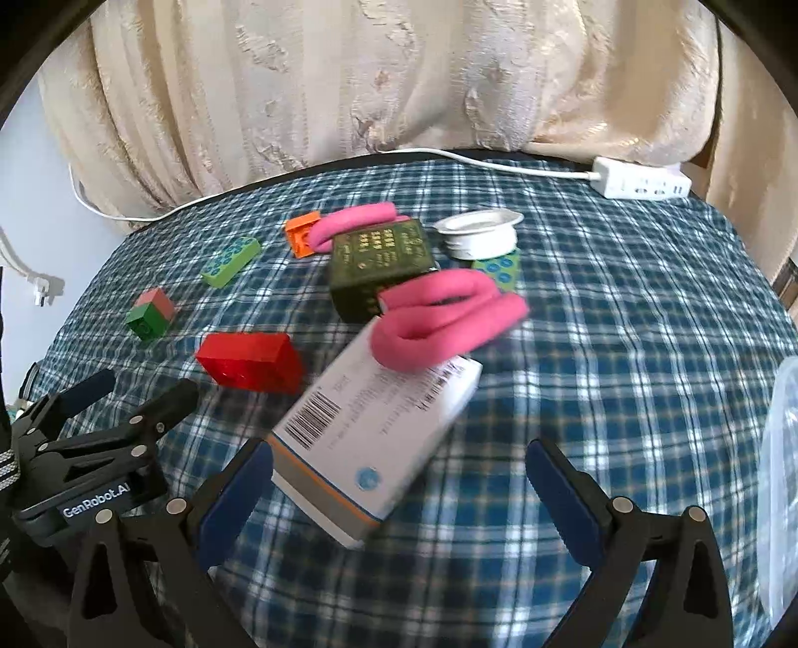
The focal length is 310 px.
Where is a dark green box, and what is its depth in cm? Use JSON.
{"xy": [378, 266], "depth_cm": 17.7}
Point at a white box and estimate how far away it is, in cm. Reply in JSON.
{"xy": [378, 424], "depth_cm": 13.0}
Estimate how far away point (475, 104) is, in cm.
26.9
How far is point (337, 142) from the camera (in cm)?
36.6
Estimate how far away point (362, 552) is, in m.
0.12
